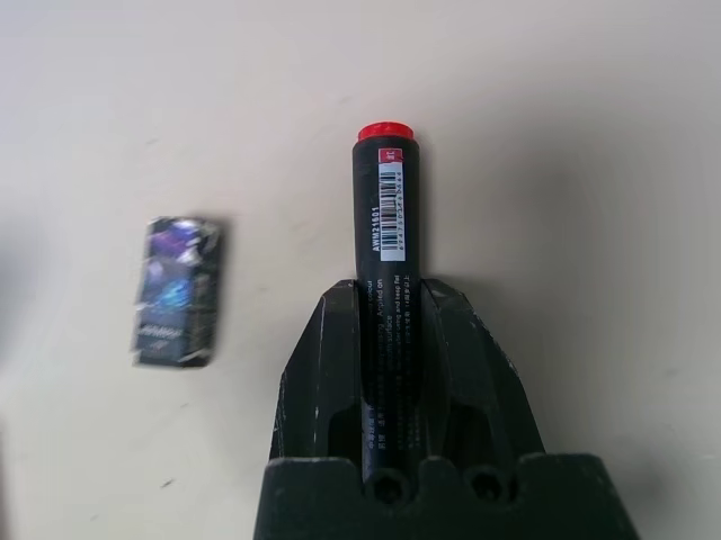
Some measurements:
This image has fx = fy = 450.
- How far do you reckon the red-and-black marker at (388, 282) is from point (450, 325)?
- 23 millimeters.
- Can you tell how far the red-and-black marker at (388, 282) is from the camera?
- 112 millimeters.
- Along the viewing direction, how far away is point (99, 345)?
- 135 millimeters.
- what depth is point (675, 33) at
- 115 millimeters.
